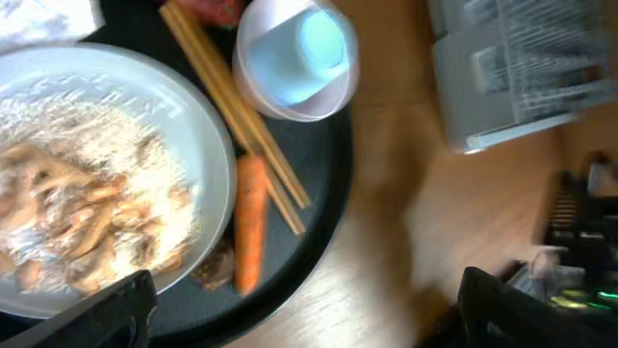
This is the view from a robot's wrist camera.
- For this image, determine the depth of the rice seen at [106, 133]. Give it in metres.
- I'd say 0.231 metres.
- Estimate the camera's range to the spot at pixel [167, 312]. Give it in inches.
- Roughly 10.1 inches from the viewpoint.
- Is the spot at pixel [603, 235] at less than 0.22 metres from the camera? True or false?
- False.
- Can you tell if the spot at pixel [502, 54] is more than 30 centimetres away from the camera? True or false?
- True.
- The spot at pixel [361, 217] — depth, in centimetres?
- Approximately 38.9 centimetres.
